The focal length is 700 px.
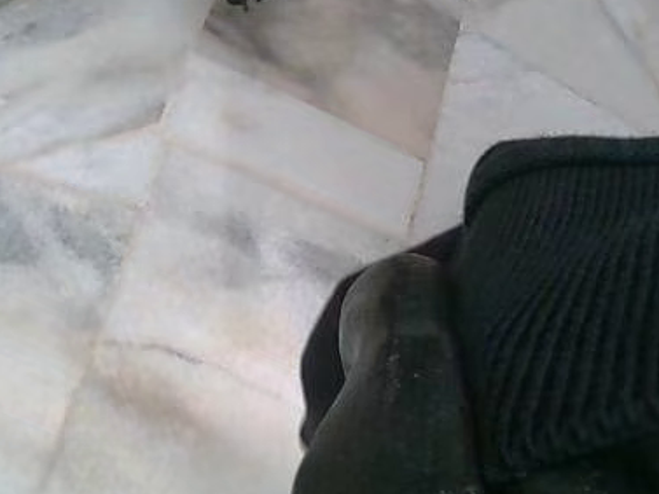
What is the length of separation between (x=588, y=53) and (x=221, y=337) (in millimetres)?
603

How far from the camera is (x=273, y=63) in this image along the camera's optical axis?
0.825 meters

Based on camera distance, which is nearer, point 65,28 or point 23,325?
point 23,325

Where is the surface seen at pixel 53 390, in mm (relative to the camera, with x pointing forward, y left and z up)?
(650, 246, -129)

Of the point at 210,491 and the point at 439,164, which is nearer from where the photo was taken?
the point at 210,491

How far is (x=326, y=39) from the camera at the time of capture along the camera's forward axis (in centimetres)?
85.0

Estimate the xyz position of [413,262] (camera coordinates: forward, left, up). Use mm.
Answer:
(79, -9, -2)

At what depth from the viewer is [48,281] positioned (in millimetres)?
686

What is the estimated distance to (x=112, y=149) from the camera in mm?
749

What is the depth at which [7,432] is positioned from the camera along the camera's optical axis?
2.078 ft

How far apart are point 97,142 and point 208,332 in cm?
23.3

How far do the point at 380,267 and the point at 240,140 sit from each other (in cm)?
71.4

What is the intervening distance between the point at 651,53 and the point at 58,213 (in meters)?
0.767

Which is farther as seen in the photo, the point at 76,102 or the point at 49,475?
the point at 76,102

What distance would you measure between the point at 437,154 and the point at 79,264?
1.319 feet

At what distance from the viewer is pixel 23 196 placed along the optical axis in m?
0.714

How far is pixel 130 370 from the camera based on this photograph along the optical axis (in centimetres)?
66.6

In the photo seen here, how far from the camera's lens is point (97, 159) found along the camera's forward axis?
742 millimetres

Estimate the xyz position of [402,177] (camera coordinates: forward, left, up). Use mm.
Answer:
(793, -84, 79)

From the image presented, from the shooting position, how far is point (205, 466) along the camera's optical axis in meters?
0.650

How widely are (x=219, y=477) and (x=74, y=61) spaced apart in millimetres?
464
